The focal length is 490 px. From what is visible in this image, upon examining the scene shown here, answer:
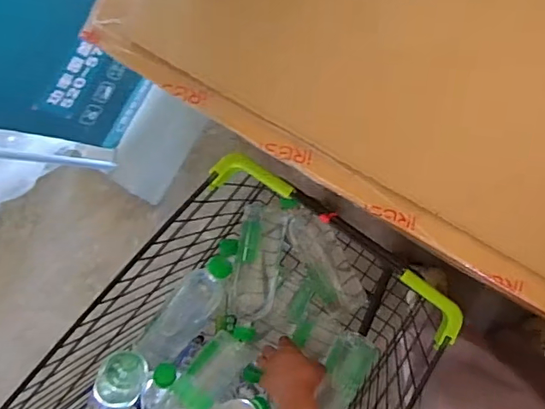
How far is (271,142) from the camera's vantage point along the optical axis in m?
0.456

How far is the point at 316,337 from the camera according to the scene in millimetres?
765

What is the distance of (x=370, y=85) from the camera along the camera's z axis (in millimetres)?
526

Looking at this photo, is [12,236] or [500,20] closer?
[500,20]

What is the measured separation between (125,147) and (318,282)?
695mm

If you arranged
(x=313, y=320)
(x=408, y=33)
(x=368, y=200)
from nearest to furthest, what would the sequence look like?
(x=368, y=200) < (x=408, y=33) < (x=313, y=320)

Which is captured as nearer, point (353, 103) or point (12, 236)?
point (353, 103)

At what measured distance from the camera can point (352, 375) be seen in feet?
2.388

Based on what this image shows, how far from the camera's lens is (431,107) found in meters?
0.542

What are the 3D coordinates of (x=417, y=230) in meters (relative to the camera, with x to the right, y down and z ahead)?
(0.132, 0.024, 0.424)

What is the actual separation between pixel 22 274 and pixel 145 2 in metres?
1.139

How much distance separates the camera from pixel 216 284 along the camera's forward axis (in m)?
0.715

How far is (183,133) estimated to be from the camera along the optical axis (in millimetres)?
1254

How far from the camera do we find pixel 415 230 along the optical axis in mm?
423

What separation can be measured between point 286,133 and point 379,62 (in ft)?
0.473

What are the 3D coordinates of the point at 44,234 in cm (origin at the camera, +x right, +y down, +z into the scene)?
(-58.9, 8.3, 137.2)

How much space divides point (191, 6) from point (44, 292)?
1161 mm

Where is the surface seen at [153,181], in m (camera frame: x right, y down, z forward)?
(-0.289, -0.053, 1.285)

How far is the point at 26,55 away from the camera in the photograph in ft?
2.888

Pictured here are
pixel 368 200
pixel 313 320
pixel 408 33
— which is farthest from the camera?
pixel 313 320

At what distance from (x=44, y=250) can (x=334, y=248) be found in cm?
95.9

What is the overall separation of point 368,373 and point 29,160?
101.0 cm
